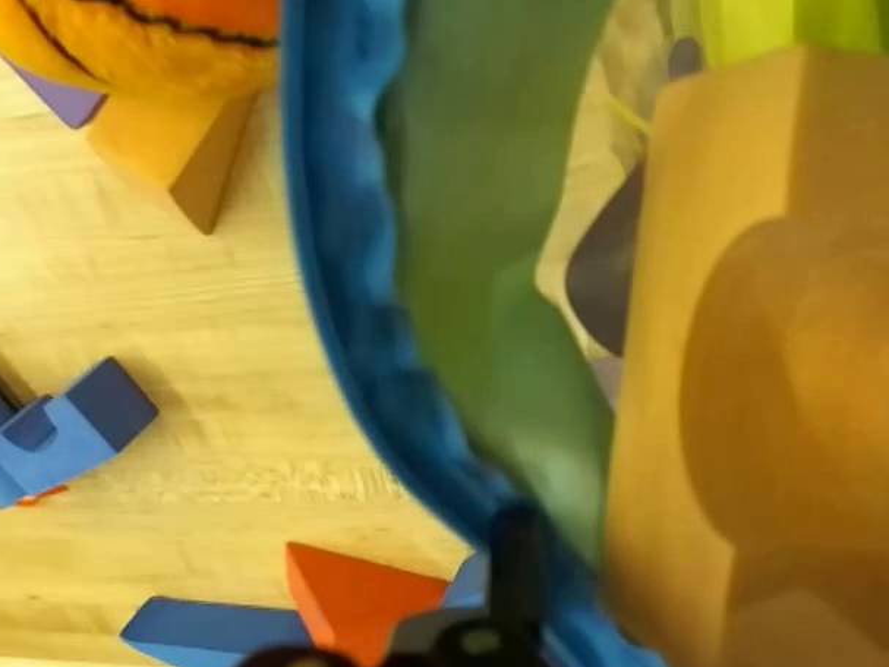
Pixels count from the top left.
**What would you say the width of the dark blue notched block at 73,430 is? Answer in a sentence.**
Side to side, the width of the dark blue notched block at 73,430 is about 3.8 cm.

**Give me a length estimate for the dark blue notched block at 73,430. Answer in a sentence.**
The longest side of the dark blue notched block at 73,430 is approximately 8.1 cm.

